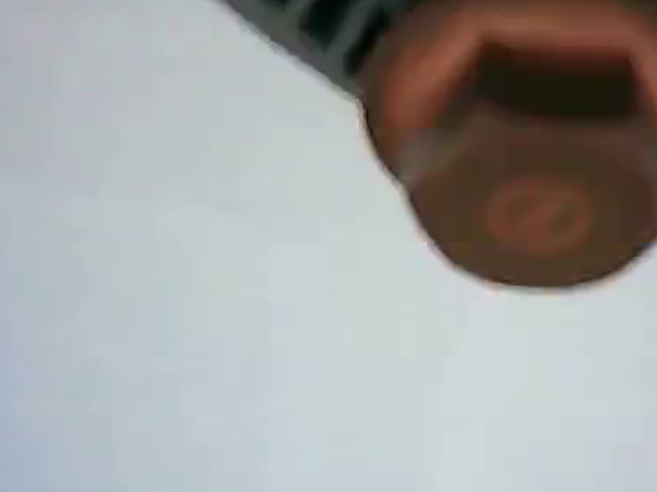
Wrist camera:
Question: How far back from the lens is the spot at (352, 448)?
Answer: It's roughly 0.202m from the lens.

Question: How far back from the lens is the spot at (146, 266)?
Answer: It's roughly 0.195m from the lens.

Question: How far back from the lens is the spot at (284, 219)?
Answer: It's roughly 0.192m from the lens.

Question: How far back from the lens is the spot at (131, 245)?
Answer: It's roughly 0.195m from the lens.

